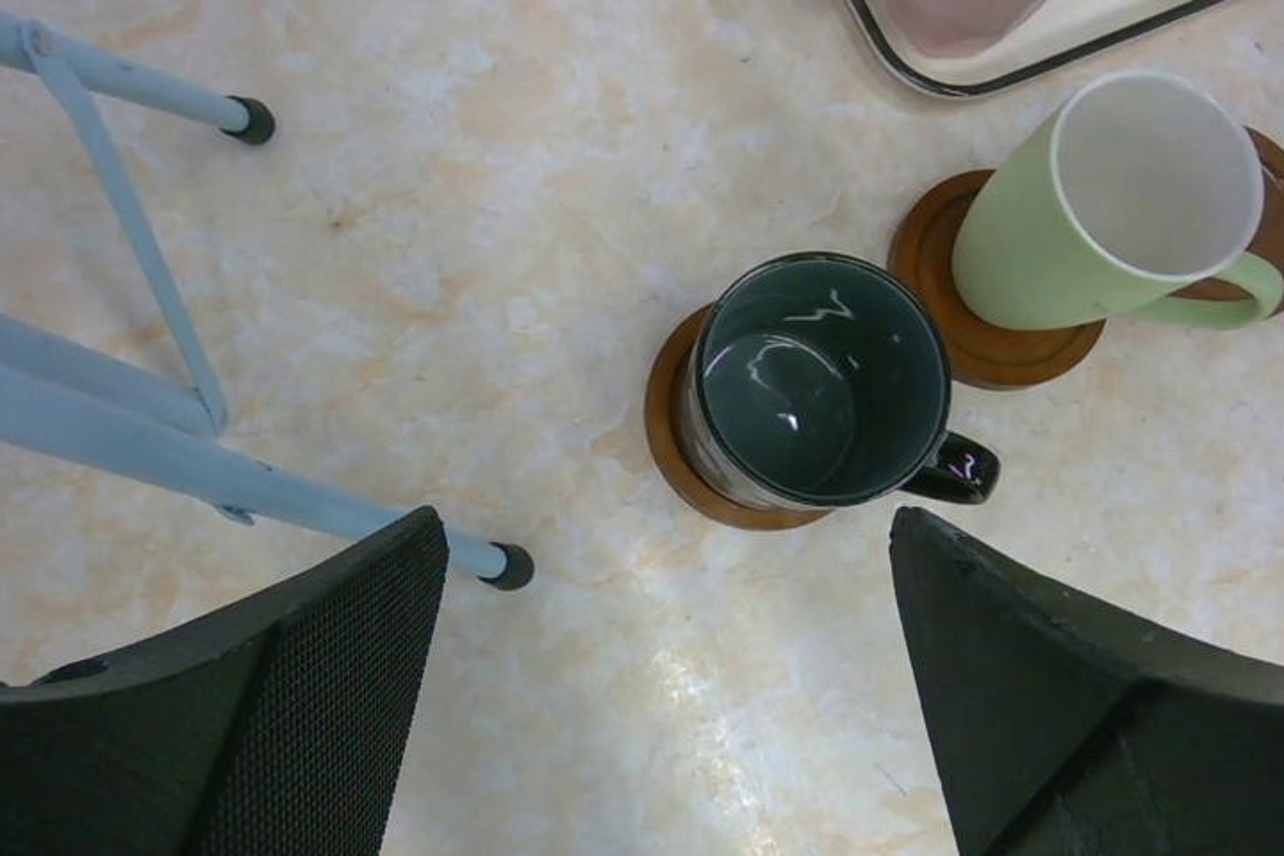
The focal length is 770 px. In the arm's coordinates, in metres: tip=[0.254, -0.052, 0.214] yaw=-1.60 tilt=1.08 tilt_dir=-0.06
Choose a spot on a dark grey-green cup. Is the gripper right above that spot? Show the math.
Dark grey-green cup: at (814, 384)
Spot straight below the gripper: (639, 563)
Offset right in the image ≈ 0.079 m
Offset up in the image ≈ 0.080 m
Image right, in the arm's axes = (cos(yaw), sin(yaw)) = (cos(-1.60), sin(-1.60)) = (-0.029, -1.000)
Image up, in the arm's axes = (-sin(yaw), cos(yaw)) = (1.000, -0.029)
Move = offset right · image right + offset up · image up = 0.079 · (-0.029, -1.000) + 0.080 · (1.000, -0.029) = (0.078, -0.081) m
Goal = tip + move = (0.254, -0.052) + (0.078, -0.081) = (0.332, -0.133) m
Distance to move = √(0.078² + (-0.081)²) = 0.112 m
Lined up (within 0.02 m)? 0.112 ≥ 0.02, so no
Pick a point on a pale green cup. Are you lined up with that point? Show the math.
Pale green cup: at (1119, 205)
Spot straight below the gripper: (639, 563)
Offset right in the image ≈ 0.201 m
Offset up in the image ≈ 0.148 m
Image right, in the arm's axes = (cos(yaw), sin(yaw)) = (cos(-1.60), sin(-1.60)) = (-0.029, -1.000)
Image up, in the arm's axes = (-sin(yaw), cos(yaw)) = (1.000, -0.029)
Move = offset right · image right + offset up · image up = 0.201 · (-0.029, -1.000) + 0.148 · (1.000, -0.029) = (0.142, -0.205) m
Goal = tip + move = (0.254, -0.052) + (0.142, -0.205) = (0.396, -0.257) m
Distance to move = √(0.142² + (-0.205)²) = 0.249 m
Lined up (within 0.02 m)? 0.249 ≥ 0.02, so no
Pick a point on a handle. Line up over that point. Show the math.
Handle: at (956, 477)
Spot straight below the gripper: (639, 563)
Offset right in the image ≈ 0.112 m
Offset up in the image ≈ 0.029 m
Image right, in the arm's axes = (cos(yaw), sin(yaw)) = (cos(-1.60), sin(-1.60)) = (-0.029, -1.000)
Image up, in the arm's axes = (-sin(yaw), cos(yaw)) = (1.000, -0.029)
Move = offset right · image right + offset up · image up = 0.112 · (-0.029, -1.000) + 0.029 · (1.000, -0.029) = (0.026, -0.113) m
Goal = tip + move = (0.254, -0.052) + (0.026, -0.113) = (0.280, -0.165) m
Distance to move = √(0.026² + (-0.113)²) = 0.116 m
Already lined up (within 0.02 m)? 0.116 ≥ 0.02, so no
